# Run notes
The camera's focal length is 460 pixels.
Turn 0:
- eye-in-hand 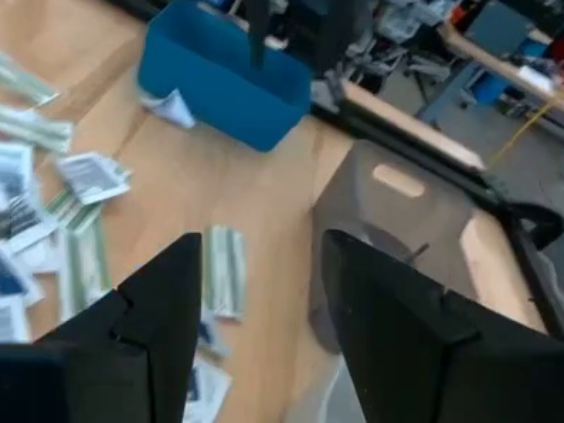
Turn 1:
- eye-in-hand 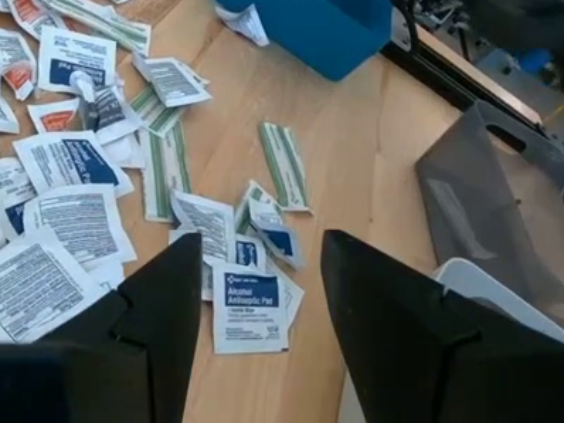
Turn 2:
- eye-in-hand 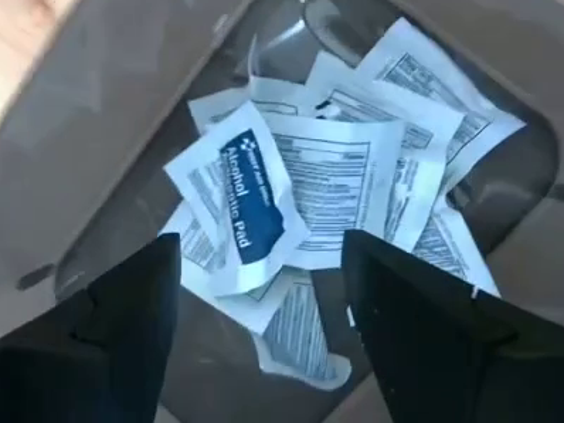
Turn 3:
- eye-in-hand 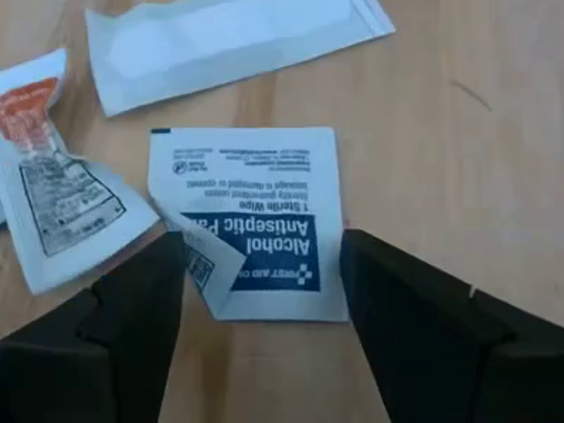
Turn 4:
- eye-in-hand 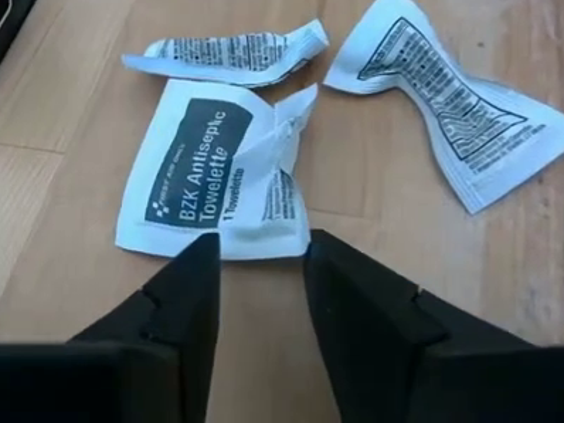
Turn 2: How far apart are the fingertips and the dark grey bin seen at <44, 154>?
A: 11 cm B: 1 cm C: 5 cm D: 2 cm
A
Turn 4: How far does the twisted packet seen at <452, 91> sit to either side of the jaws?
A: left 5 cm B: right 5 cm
B
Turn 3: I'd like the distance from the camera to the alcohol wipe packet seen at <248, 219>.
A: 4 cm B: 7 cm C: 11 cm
C
